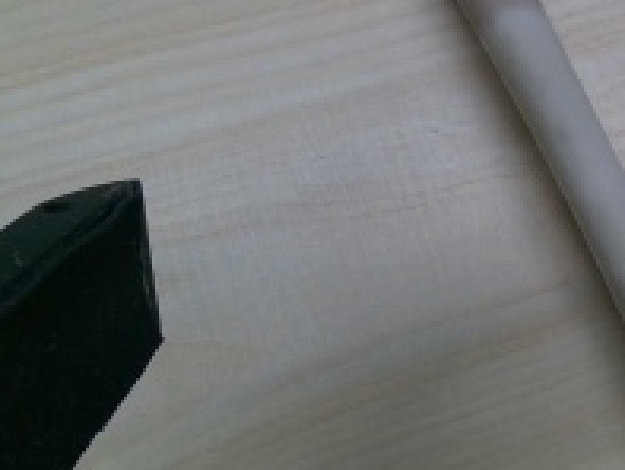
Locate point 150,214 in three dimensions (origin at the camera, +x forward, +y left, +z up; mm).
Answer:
(167, 36, 5)

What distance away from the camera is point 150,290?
9.7 cm

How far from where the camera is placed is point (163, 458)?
150 millimetres

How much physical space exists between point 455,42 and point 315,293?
0.232ft

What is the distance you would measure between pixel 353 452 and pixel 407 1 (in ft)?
0.358

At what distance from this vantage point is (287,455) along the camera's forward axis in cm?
14.6

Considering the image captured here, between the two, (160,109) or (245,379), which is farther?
(160,109)

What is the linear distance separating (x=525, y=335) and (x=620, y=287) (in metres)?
0.023

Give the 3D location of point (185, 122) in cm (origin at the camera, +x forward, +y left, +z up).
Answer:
(17.2, 2.9, 2.7)

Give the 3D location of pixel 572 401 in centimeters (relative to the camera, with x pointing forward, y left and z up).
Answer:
(13.9, -5.5, -3.5)

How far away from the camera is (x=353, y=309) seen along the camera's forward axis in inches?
6.01

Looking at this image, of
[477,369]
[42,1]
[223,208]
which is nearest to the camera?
[477,369]

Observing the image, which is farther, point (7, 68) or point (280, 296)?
point (7, 68)

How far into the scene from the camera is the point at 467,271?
0.151 m

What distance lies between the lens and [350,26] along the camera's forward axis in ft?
0.567

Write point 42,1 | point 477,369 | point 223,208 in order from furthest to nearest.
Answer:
point 42,1, point 223,208, point 477,369

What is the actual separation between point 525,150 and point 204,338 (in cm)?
8.4

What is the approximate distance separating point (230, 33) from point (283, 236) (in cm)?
5.6

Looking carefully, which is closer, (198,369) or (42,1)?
(198,369)

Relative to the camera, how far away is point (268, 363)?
153 mm

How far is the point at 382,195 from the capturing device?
159 mm

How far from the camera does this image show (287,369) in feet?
0.497

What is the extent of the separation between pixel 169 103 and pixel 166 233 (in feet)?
0.108
